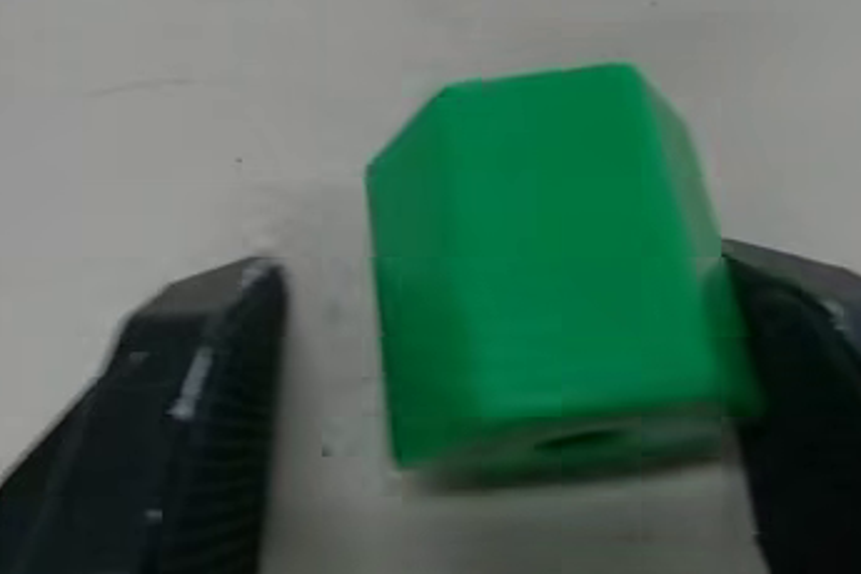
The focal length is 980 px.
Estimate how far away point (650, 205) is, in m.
0.084
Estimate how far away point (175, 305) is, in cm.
8.8
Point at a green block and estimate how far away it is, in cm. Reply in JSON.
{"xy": [550, 268], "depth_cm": 8.1}
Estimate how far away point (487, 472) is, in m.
0.093
